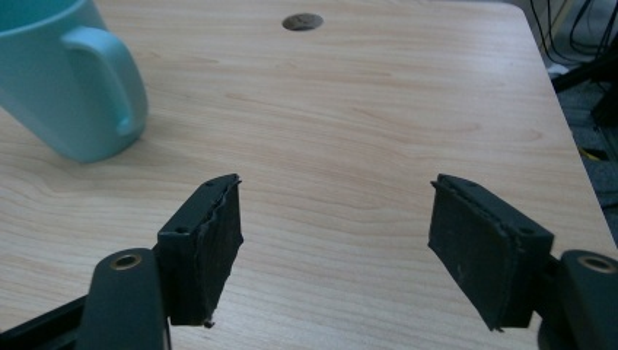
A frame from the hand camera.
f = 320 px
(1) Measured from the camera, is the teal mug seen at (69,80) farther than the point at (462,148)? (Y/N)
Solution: N
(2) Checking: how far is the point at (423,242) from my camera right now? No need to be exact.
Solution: 7 in
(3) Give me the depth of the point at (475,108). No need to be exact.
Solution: 10 in
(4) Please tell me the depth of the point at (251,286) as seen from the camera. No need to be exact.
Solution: 7 in
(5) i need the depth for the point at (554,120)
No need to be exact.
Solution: 9 in
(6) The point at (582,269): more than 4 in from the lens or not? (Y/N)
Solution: N
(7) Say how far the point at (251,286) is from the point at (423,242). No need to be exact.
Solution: 4 in
